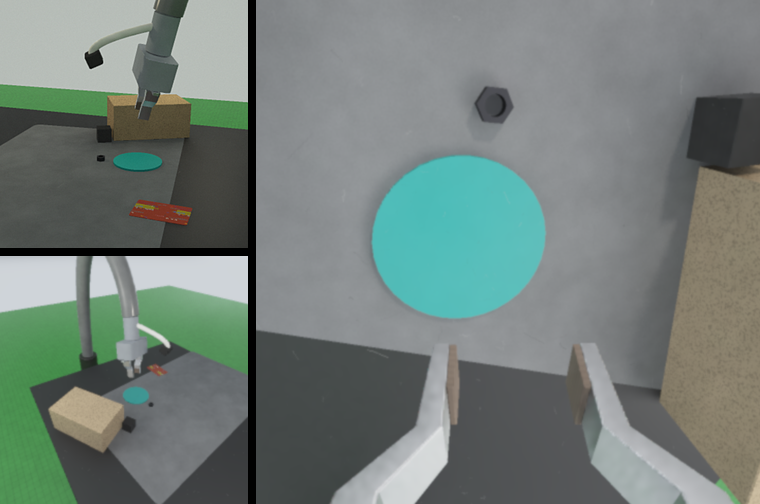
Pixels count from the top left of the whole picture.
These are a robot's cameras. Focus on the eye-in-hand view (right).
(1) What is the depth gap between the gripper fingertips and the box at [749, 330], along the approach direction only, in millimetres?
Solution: 57 millimetres
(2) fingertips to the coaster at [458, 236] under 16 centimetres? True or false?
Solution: true
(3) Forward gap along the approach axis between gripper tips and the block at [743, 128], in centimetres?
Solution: 10 centimetres
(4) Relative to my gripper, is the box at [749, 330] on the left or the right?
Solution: right
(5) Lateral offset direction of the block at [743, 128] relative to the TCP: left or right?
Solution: right
